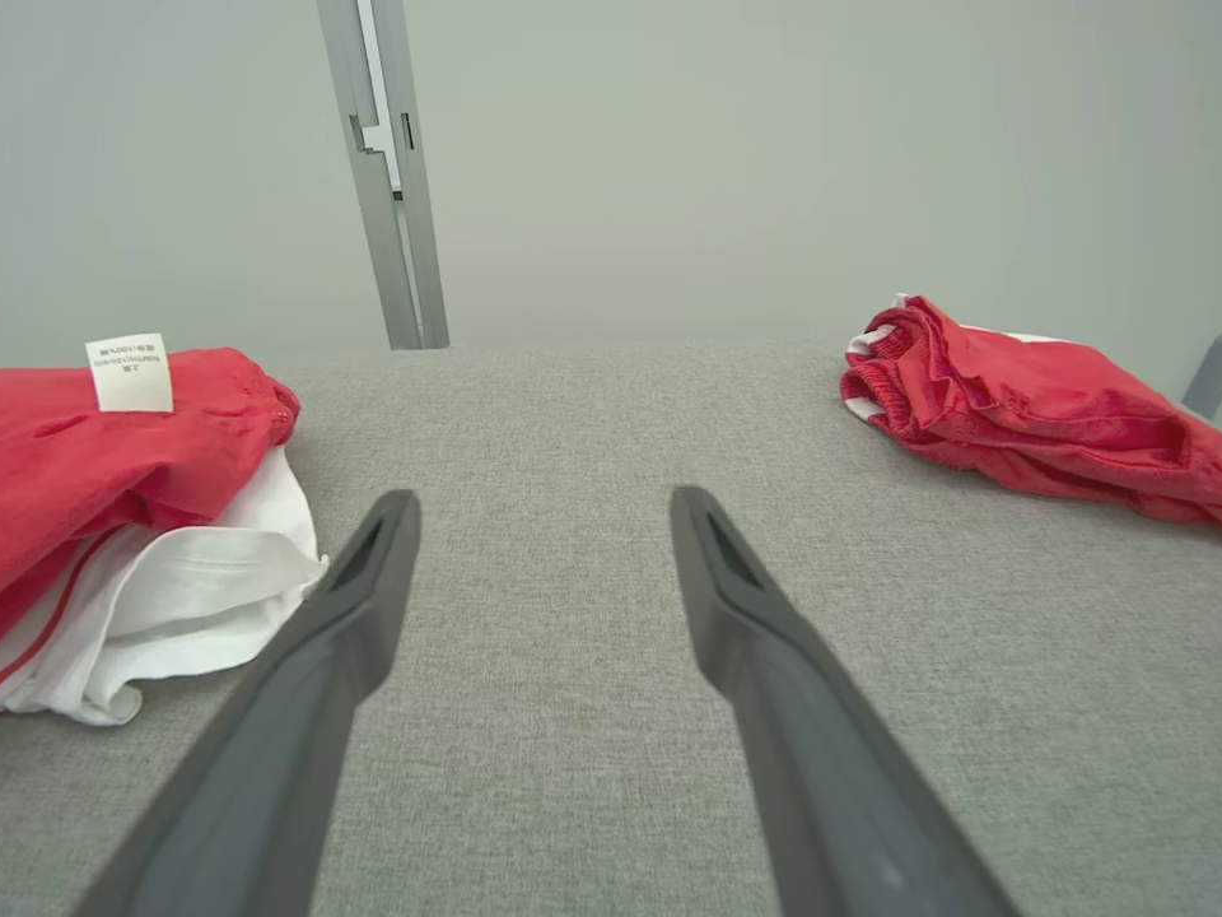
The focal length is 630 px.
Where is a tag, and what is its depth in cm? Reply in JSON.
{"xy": [129, 361], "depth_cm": 23.6}
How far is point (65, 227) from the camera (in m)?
0.753
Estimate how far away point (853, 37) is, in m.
0.591
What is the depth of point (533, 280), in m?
0.746
